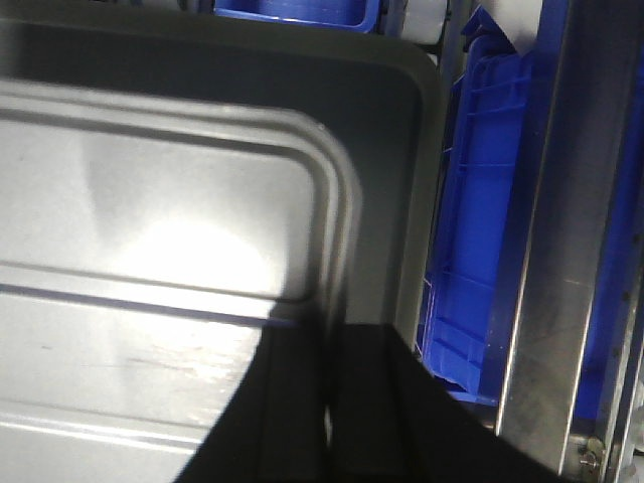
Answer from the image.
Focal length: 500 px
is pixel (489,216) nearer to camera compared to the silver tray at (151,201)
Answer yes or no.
no
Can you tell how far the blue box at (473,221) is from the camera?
roughly 62.7cm
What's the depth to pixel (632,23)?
roughly 23.8cm
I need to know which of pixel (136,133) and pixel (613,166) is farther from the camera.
pixel (613,166)
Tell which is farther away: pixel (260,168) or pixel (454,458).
pixel (260,168)
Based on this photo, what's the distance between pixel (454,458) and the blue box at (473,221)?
roughly 58.9cm
